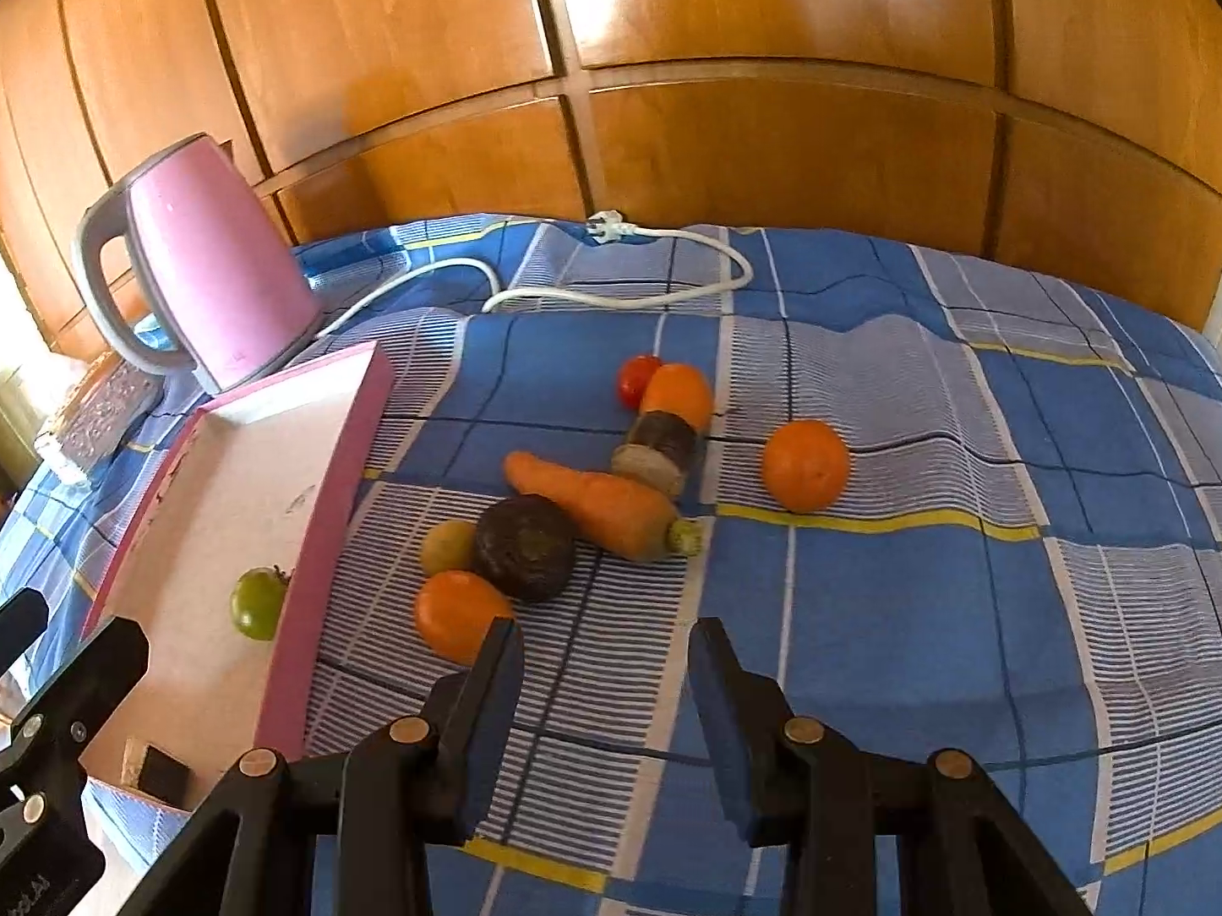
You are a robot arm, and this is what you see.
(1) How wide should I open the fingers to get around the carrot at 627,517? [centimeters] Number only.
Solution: 2.7
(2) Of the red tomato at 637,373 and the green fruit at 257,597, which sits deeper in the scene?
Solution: red tomato
